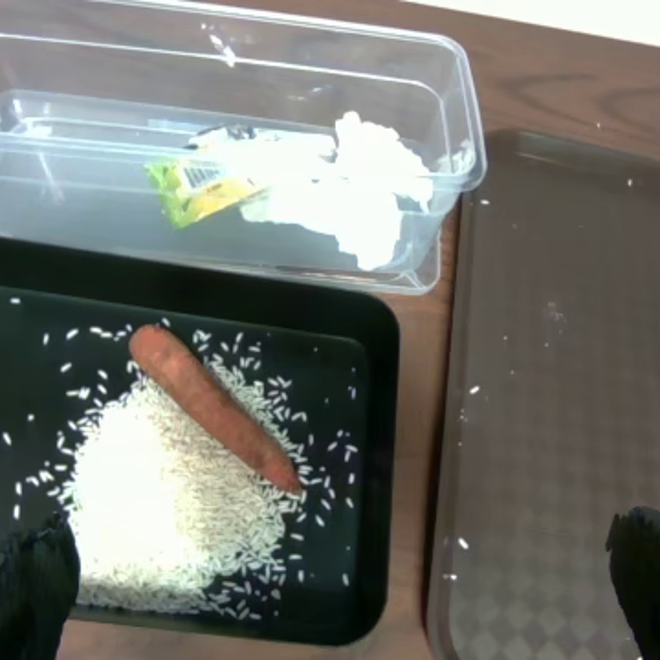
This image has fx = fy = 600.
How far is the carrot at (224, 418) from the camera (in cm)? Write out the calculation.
Actual size ≈ 12.4 cm
Opposite edges: (137, 331), (298, 492)
Size in the image = sqrt((298 - 137)^2 + (492 - 331)^2) = 228 px
Distance from the camera = focal length * actual size / size in the image = 600 * 12.4 / 228 = 32.6 cm
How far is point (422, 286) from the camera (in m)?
0.40
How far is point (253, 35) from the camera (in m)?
0.39
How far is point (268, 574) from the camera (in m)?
0.30
